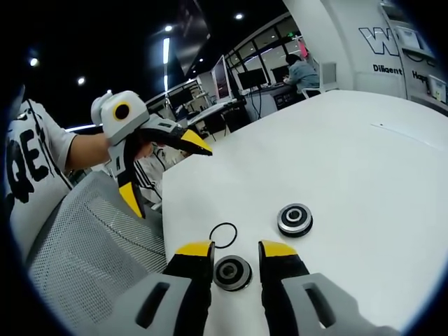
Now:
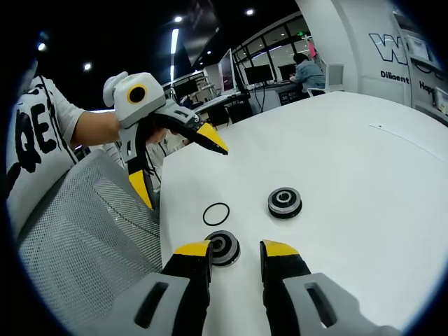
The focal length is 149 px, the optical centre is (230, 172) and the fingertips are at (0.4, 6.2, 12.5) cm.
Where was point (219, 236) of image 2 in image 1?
[230, 262]
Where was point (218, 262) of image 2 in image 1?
[231, 289]
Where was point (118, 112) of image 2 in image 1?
[106, 130]
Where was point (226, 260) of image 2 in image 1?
[239, 286]
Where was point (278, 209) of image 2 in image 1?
[289, 229]
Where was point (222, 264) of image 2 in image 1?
[234, 290]
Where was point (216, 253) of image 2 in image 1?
[229, 280]
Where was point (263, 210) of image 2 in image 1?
[272, 228]
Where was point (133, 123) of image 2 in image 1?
[120, 140]
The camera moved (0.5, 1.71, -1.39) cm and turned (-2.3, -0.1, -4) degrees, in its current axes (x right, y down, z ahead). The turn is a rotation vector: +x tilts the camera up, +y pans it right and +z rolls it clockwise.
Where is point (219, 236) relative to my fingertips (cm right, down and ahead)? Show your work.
Same point in image 1: (230, 262)
Lens distortion: too large to triangulate
Estimated depth: about 15.3 cm
Right of the camera: about -1.3 cm
Down from the camera: about 7.2 cm
From the fingertips = (right, down, depth) - fingertips = (-1.3, 7.2, 15.3) - (0.4, 6.2, 12.5) = (-1.7, 1.0, 2.8) cm
Between the fingers? no
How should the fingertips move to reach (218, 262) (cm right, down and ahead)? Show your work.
Same point in image 1: (231, 289)
Lens distortion: too large to triangulate
Estimated depth: about 13.2 cm
Right of the camera: about -1.3 cm
Down from the camera: about 9.3 cm
From the fingertips = (right, down, depth) - fingertips = (-1.3, 9.3, 13.2) - (0.4, 6.2, 12.5) = (-1.7, 3.1, 0.7) cm
Between the fingers? no
